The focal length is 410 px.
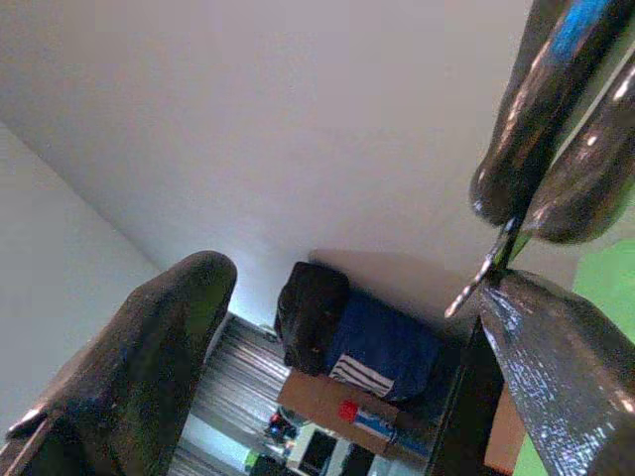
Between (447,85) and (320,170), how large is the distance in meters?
0.344

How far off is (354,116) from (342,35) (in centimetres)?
14.7

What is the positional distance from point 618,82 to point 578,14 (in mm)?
15

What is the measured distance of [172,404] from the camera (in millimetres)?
70

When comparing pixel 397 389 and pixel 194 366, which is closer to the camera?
pixel 194 366

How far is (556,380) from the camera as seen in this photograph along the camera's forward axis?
2.71 inches

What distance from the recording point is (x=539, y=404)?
2.84 inches

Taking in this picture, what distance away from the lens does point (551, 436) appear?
0.069 meters

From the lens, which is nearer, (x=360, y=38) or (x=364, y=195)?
(x=360, y=38)

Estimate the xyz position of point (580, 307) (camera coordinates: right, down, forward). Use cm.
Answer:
(4.7, 1.2, 7.3)

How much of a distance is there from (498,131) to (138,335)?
7.7 cm

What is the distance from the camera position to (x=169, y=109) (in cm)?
85.8

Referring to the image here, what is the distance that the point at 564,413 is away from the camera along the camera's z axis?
0.218 ft

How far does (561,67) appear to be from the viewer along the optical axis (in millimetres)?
67

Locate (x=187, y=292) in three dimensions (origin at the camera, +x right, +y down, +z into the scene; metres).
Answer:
(-0.026, 0.009, 0.079)

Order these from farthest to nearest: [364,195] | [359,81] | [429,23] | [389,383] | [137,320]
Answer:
[389,383] > [364,195] > [359,81] > [429,23] > [137,320]

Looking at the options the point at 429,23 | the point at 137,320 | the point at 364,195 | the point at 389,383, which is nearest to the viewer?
the point at 137,320

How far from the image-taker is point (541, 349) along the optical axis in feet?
0.240

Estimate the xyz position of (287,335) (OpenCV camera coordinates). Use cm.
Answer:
(-10.0, 28.3, 124.0)

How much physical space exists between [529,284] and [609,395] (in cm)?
2.7

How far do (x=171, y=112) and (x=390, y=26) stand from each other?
557mm

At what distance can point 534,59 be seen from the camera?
7.1cm

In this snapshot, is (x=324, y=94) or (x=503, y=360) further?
(x=324, y=94)
